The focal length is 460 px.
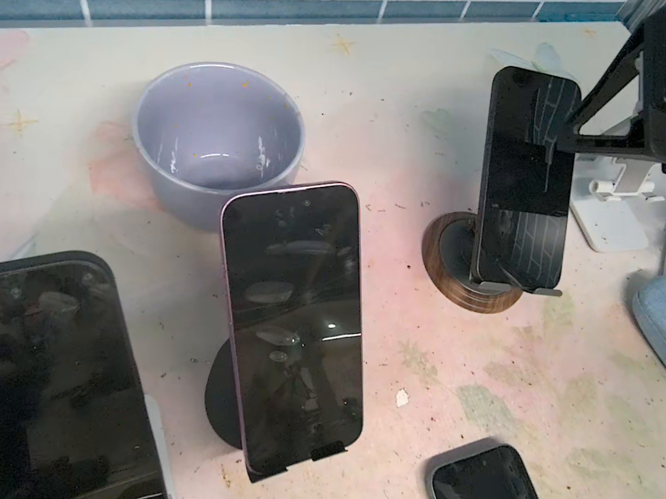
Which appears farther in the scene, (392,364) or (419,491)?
(392,364)

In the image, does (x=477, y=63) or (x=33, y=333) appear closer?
(x=33, y=333)

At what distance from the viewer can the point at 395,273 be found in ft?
1.25

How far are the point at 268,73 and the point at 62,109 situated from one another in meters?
0.19

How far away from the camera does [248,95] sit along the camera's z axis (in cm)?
36.0

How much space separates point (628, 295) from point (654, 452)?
131 millimetres

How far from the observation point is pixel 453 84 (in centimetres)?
53.1

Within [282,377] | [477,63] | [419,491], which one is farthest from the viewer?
[477,63]

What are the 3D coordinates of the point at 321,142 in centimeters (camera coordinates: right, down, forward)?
(-1.2, -9.3, 44.1)

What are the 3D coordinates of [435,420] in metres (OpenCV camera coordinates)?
(0.073, 0.115, 0.326)

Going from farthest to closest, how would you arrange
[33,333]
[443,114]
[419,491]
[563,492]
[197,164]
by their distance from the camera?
[443,114] → [197,164] → [563,492] → [419,491] → [33,333]

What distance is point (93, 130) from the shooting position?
15.48 inches

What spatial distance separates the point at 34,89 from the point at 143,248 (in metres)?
0.18

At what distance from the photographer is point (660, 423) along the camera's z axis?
0.36m

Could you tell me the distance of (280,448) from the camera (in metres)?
0.25

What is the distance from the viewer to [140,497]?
196 millimetres

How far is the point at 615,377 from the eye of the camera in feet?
1.24

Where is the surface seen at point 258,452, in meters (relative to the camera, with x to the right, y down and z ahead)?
(-0.040, 0.102, 0.244)

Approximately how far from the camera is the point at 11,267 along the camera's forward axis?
0.14 metres

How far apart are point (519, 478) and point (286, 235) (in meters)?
0.23

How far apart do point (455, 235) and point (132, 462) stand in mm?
300

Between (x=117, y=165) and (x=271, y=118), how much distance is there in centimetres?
13.5

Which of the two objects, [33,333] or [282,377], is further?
[282,377]
